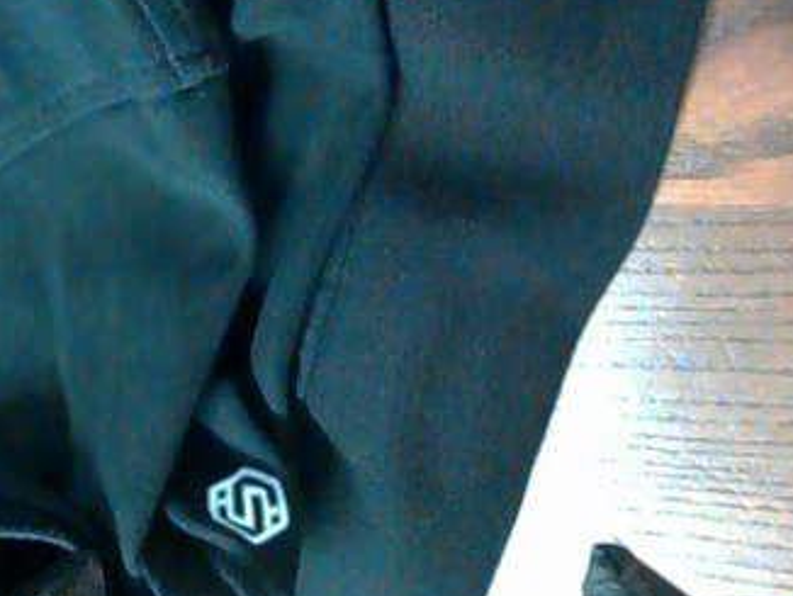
The small white logo at pixel (244, 499) is at a depth of 0.18 metres.
The distance from the small white logo at pixel (244, 499) to the garment at pixel (164, 169) is 0.08 metres.
